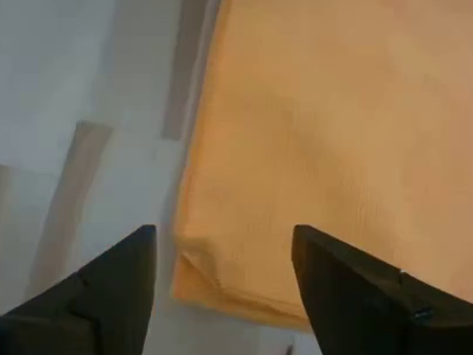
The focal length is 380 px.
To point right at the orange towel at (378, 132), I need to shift 3.1 in to the right and 0.4 in up.
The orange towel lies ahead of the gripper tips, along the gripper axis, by 3.1 in.
